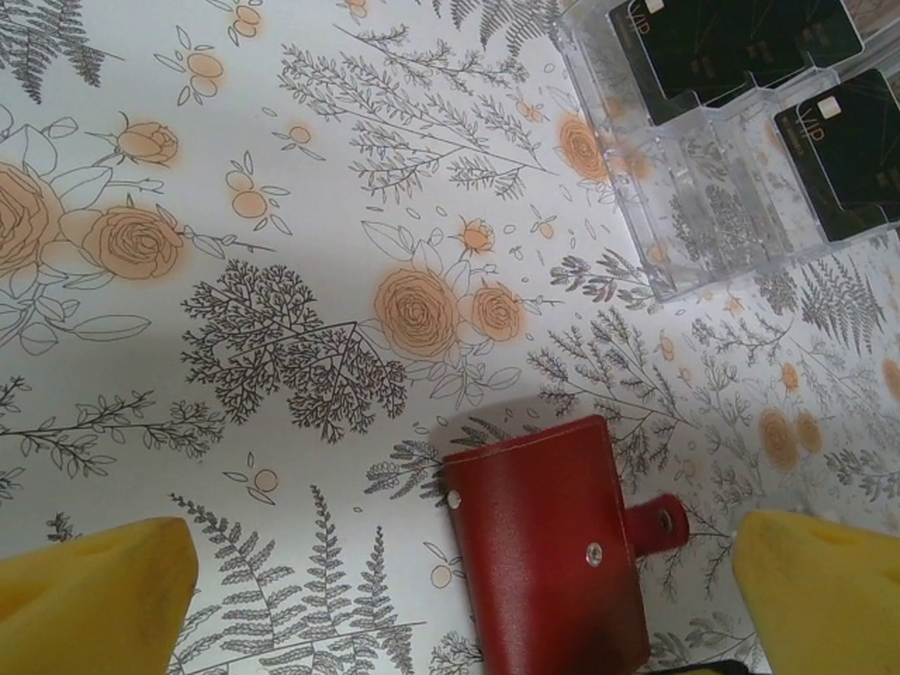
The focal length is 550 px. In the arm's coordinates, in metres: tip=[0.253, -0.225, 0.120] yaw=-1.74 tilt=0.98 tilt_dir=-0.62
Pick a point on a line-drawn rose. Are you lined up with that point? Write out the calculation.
Line-drawn rose: pixel (416, 310)
Going straight down, the gripper lands at: (285, 553)
Gap right in the picture ~ 0.045 m
Gap up in the picture ~ 0.096 m
Picture right, in the arm's axes = (cos(yaw), sin(yaw)) = (cos(-1.74), sin(-1.74)) = (-0.168, -0.986)
Picture up, in the arm's axes = (-sin(yaw), cos(yaw)) = (0.986, -0.168)
Move = gap right * picture right + gap up * picture up = 0.045 * (-0.168, -0.986) + 0.096 * (0.986, -0.168) = (0.087, -0.060) m
Goal = tip + move = (0.253, -0.225) + (0.087, -0.060) = (0.340, -0.285) m
Distance to move = sqrt(0.087**2 + (-0.060)**2) = 0.106 m
Lined up (within 0.02 m)? 0.106 >= 0.02, so no
